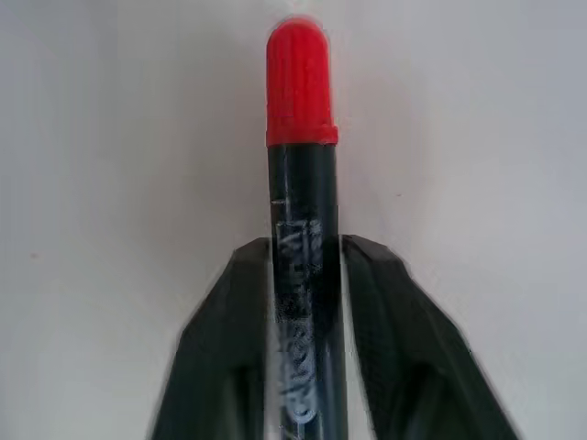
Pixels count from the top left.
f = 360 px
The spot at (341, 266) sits 9.4 cm from the camera.
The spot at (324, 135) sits 8.8 cm from the camera.
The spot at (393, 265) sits 7.7 cm from the camera.
